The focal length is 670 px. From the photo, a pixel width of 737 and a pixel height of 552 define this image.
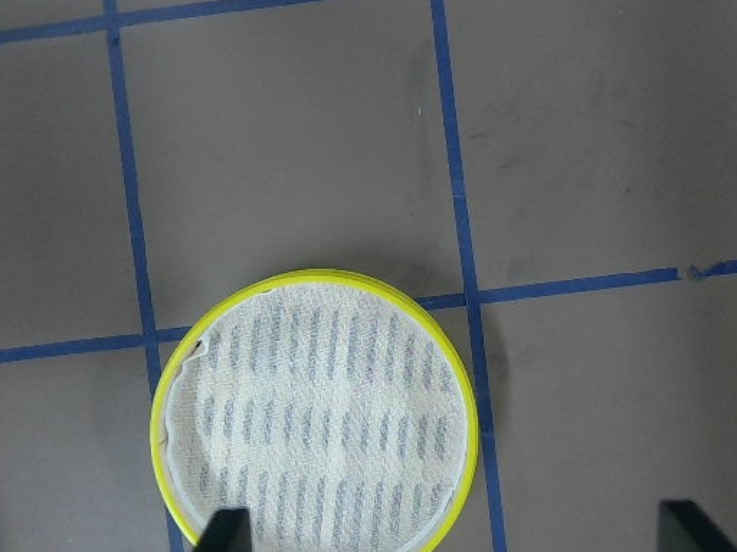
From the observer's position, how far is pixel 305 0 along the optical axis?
0.496 metres

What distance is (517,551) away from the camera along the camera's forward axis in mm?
500

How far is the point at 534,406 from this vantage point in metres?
0.495

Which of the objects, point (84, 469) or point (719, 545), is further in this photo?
point (84, 469)

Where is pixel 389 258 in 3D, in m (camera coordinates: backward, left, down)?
(-0.498, -0.016, -0.014)

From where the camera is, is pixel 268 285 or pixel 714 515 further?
pixel 714 515

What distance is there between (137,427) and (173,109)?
0.794 ft

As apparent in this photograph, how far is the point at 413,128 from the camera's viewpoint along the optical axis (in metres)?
0.494

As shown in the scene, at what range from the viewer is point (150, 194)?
0.510m

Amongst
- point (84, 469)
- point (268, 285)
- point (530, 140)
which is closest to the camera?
point (268, 285)

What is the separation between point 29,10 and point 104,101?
0.290 feet

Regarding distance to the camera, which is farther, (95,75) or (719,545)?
(95,75)

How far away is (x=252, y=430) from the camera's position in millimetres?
479

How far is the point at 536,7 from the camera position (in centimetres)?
48.5

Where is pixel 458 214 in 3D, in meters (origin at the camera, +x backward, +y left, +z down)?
(-0.494, -0.067, -0.046)

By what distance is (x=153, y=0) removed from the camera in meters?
0.504

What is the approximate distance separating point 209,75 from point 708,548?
46.9cm

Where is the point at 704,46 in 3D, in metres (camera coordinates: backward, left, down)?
(-0.478, -0.249, -0.170)

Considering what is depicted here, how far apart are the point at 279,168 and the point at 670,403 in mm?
342

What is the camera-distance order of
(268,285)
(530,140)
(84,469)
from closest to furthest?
1. (268,285)
2. (530,140)
3. (84,469)

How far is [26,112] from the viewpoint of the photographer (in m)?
0.513

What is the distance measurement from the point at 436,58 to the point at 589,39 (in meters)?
0.114

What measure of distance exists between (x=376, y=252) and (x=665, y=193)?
0.220 m
